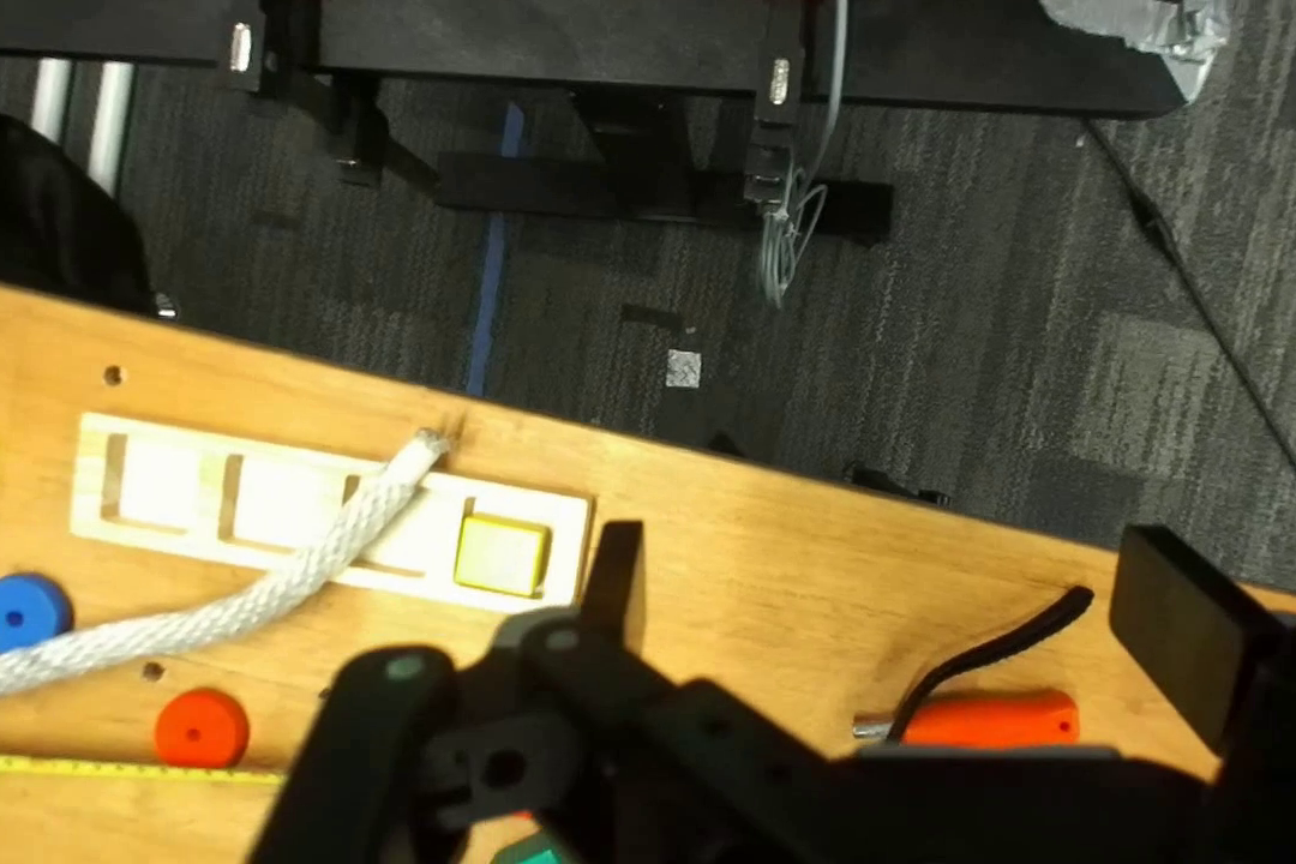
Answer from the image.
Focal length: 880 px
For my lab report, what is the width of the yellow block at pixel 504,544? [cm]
Somewhere near 3.6 cm.

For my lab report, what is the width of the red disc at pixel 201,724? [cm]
Somewhere near 3.7 cm.

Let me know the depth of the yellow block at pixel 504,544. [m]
The depth is 0.367 m.

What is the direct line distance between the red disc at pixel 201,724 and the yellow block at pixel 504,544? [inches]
Somewhere around 6.0 in.

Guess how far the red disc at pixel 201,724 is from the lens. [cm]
Around 37.7 cm.

